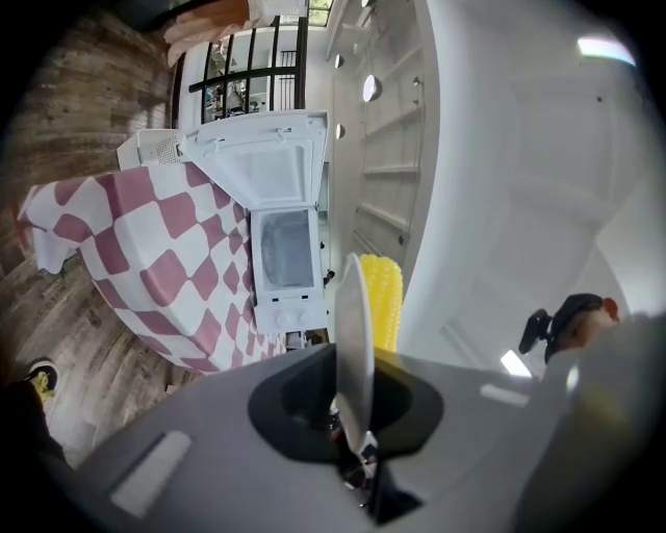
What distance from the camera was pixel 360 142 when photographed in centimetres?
436.3

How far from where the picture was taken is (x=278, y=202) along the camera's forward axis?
0.475 m

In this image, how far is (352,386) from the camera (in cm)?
8.5

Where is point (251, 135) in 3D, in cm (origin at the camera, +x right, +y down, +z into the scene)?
(-12.9, -19.9, 18.1)

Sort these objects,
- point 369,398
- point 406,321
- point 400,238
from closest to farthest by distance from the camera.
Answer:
1. point 369,398
2. point 406,321
3. point 400,238

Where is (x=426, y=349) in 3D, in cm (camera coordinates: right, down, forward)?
(217.6, 200.8, 318.4)

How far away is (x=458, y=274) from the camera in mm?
2032

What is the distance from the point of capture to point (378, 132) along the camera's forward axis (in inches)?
144.32

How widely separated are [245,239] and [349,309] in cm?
51.1

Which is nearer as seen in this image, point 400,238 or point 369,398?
point 369,398

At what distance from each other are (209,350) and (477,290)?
3249 mm

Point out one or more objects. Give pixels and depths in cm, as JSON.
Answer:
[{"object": "corn", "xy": [384, 303], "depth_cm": 11.8}, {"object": "plate", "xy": [354, 334], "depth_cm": 8.9}]

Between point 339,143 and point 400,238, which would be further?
point 339,143

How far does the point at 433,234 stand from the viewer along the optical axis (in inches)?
60.63

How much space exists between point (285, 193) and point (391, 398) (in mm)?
488

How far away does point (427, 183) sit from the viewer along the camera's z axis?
1304mm

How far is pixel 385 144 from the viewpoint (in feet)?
11.790

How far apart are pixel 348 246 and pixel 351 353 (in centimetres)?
642.5
